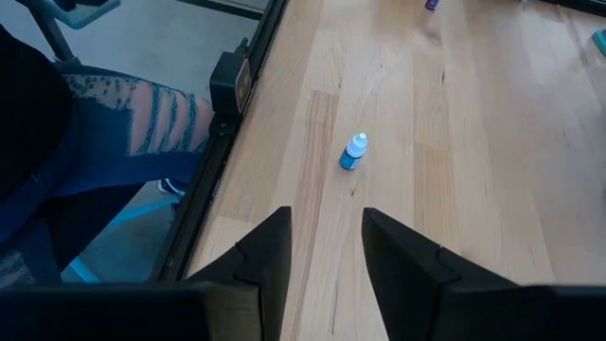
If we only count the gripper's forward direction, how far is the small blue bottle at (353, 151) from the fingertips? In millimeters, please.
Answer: approximately 186 millimeters
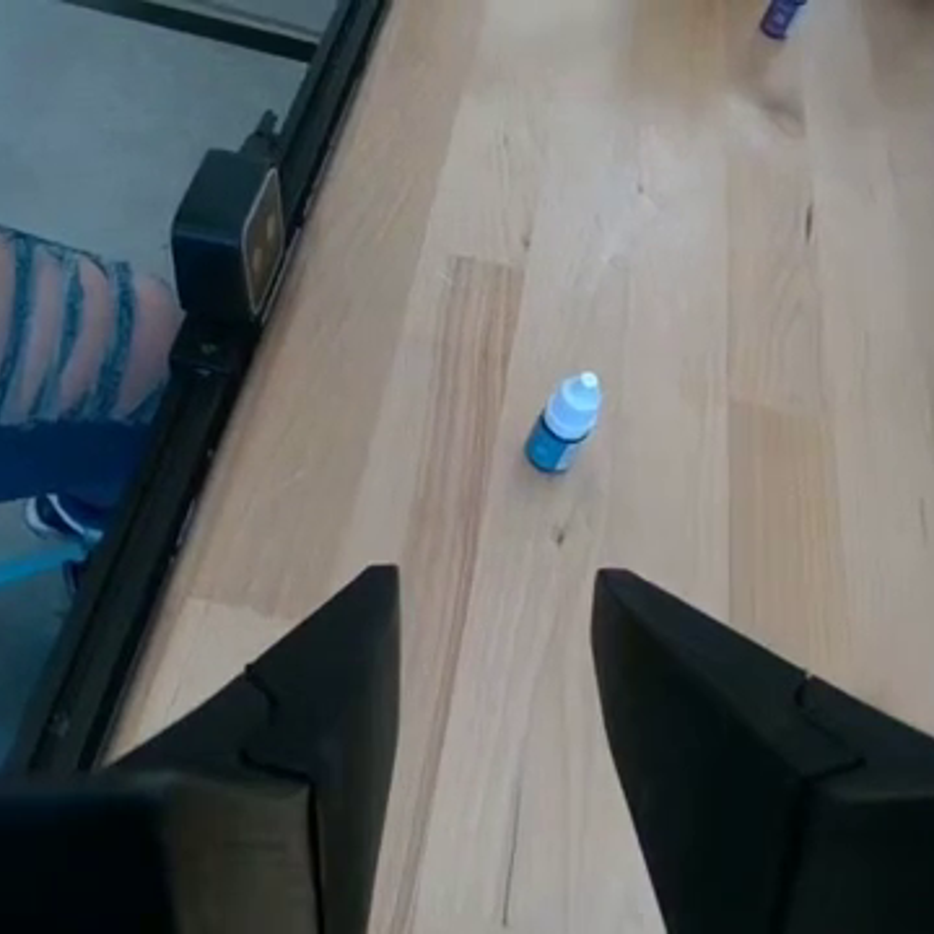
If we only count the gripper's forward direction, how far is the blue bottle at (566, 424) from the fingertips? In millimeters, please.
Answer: approximately 186 millimeters
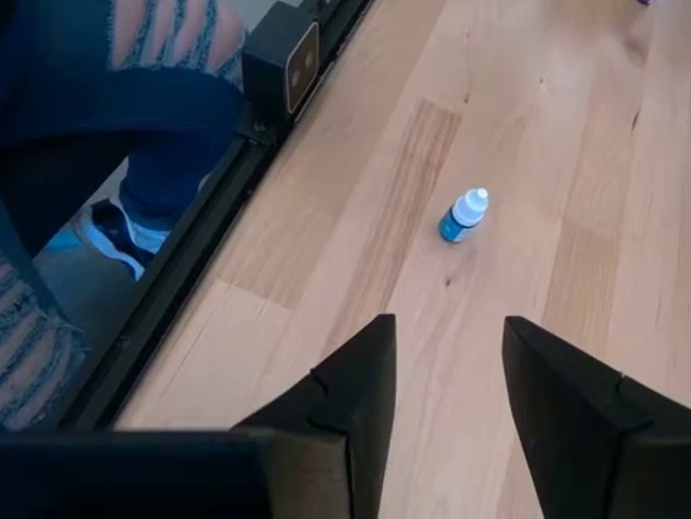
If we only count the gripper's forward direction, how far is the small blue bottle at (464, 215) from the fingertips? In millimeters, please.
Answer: approximately 166 millimeters
